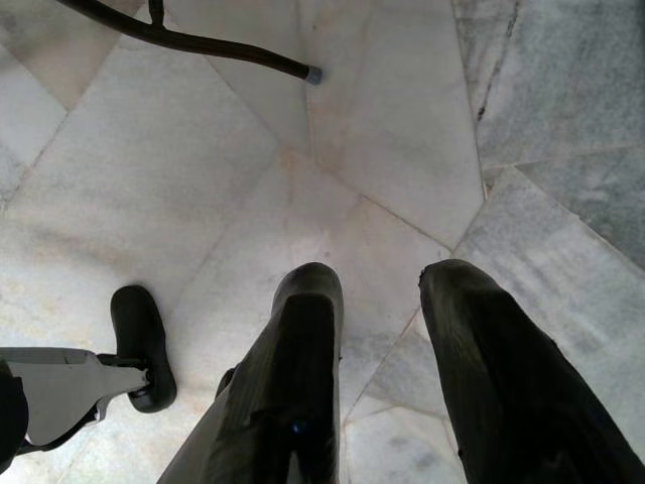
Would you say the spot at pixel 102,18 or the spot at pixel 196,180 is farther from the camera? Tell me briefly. The spot at pixel 196,180 lies farther out.
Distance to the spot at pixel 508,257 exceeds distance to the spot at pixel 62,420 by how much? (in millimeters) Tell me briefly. Something like 246 mm.
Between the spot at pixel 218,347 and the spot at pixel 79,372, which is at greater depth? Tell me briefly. The spot at pixel 218,347 is the farther one.
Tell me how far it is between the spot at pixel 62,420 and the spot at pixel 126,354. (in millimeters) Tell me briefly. That's roughly 214 mm.
